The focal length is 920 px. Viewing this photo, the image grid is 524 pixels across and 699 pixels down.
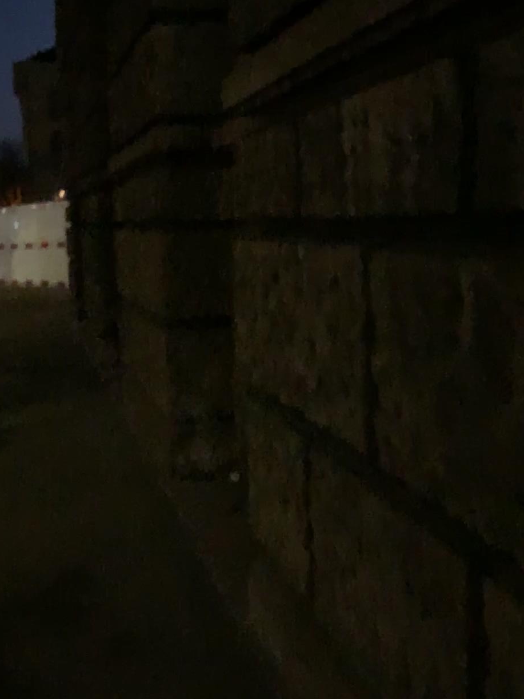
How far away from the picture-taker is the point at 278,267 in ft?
8.51

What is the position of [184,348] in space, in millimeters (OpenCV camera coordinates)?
(-407, -5, 4791)

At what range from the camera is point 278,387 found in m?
2.63

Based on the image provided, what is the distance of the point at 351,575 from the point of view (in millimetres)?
2124

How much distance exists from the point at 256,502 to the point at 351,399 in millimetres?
921

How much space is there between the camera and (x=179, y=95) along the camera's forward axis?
14.6 feet

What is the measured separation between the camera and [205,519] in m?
4.05

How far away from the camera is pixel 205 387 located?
4.81m

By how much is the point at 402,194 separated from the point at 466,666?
0.83 m

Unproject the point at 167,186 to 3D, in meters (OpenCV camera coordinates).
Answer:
(-0.48, -0.82, 4.58)

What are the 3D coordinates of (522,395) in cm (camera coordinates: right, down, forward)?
(37, 6, 133)

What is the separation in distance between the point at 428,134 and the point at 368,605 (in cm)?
103

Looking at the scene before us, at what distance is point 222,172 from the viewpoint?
169 inches

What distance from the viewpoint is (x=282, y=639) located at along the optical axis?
2722mm

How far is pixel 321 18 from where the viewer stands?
185 cm
